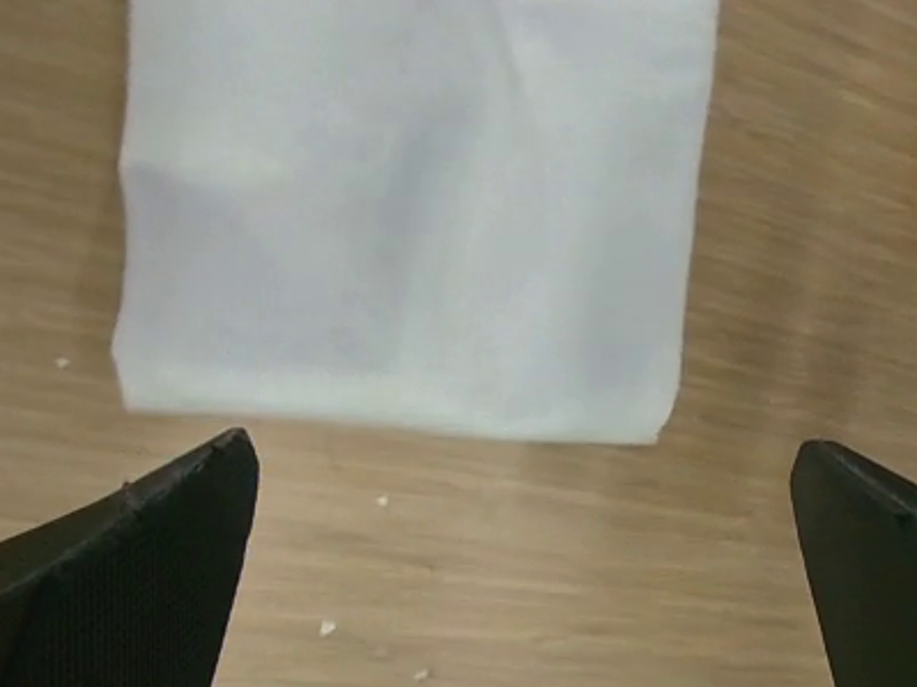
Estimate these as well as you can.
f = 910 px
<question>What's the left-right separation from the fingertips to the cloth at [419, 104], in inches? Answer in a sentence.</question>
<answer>The lateral move that lines the hand up with the cloth at [419, 104] is 1.6 in to the left.</answer>
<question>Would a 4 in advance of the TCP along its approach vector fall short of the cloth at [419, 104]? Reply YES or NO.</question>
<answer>YES</answer>
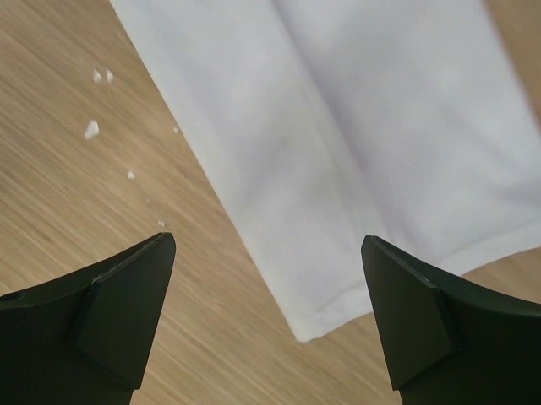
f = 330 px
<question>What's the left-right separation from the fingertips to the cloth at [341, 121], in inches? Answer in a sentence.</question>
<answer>The lateral move that lines the hand up with the cloth is 2.0 in to the right.</answer>
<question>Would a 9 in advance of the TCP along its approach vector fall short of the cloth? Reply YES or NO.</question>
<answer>NO</answer>
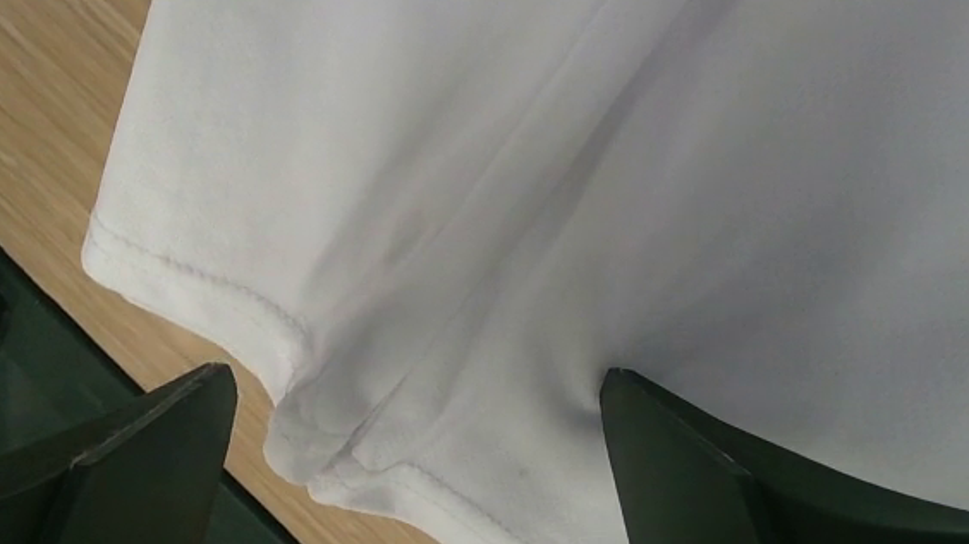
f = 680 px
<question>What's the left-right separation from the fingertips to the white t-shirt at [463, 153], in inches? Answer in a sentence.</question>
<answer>The lateral move that lines the hand up with the white t-shirt is 0.4 in to the right.</answer>
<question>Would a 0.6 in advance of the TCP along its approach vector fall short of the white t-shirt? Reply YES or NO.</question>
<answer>YES</answer>
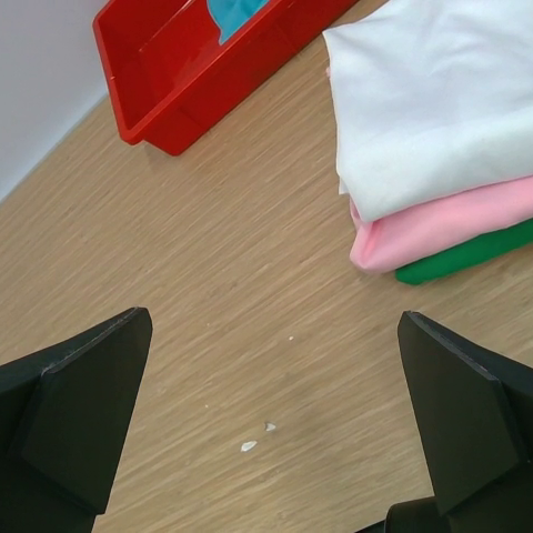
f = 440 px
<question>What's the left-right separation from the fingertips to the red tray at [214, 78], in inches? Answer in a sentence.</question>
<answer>The lateral move that lines the hand up with the red tray is 2.8 in to the left.</answer>
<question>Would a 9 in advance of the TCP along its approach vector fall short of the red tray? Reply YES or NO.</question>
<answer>YES</answer>
